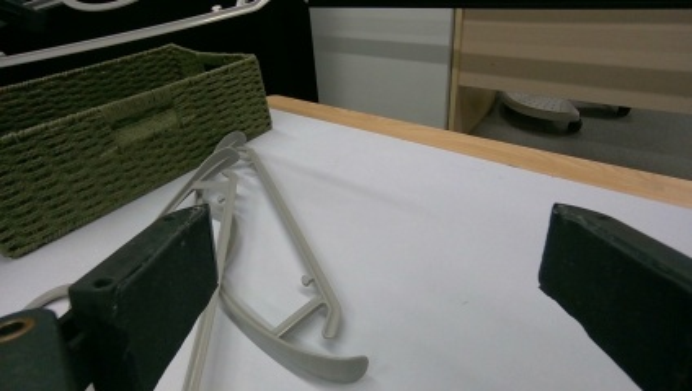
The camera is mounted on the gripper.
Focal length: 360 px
Operator: camera to the surface at (366, 136) distance pls
Robot: 54.0 centimeters
Operator: camera to the surface at (260, 59) distance pls
Robot: 151.8 centimeters
Operator: camera to the surface at (201, 69) distance pls
Robot: 64.1 centimeters
